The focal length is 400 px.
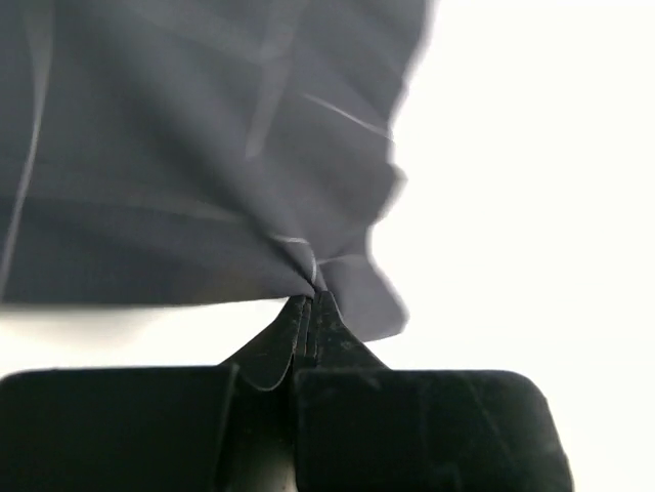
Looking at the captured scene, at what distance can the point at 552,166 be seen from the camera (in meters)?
0.30

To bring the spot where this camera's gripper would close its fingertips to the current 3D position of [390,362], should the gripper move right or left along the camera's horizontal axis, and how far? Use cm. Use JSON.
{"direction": "right", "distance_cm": 4.2}

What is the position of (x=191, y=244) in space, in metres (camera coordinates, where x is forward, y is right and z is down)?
(0.169, -0.059, -0.003)

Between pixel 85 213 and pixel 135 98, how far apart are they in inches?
1.87

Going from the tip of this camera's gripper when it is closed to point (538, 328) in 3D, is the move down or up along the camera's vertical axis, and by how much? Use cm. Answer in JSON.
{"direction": "down", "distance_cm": 4.7}

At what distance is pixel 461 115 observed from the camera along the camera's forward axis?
0.794 feet

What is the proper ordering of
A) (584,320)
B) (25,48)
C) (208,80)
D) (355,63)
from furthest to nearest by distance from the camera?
(584,320)
(355,63)
(208,80)
(25,48)

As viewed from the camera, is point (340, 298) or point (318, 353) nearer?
point (318, 353)

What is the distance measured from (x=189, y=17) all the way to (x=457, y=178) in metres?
0.17

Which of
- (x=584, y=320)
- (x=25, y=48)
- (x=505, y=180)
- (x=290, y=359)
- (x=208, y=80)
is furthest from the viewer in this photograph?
(x=584, y=320)

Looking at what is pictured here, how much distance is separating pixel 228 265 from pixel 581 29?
0.31 metres

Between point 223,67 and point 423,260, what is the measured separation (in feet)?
0.49

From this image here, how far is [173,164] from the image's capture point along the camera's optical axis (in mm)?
162

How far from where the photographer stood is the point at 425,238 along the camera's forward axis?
0.786ft

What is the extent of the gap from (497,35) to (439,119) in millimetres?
75

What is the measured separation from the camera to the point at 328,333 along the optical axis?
0.10 metres

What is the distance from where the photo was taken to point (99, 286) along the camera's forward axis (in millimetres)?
155

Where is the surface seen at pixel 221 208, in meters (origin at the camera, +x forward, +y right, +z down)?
(0.174, -0.047, -0.019)

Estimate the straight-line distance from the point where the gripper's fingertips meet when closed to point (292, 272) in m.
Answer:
0.04

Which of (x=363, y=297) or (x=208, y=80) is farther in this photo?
(x=363, y=297)

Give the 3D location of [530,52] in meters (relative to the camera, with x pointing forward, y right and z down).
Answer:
(0.268, 0.136, -0.135)

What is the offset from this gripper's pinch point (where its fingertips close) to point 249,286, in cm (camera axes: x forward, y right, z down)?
(3.4, -3.1, 0.0)

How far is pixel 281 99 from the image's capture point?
0.18 meters

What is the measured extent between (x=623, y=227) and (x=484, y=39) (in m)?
0.25

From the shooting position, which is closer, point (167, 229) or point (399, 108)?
point (167, 229)

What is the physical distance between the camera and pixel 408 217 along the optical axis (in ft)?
0.75

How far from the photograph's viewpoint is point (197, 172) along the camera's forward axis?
165 mm
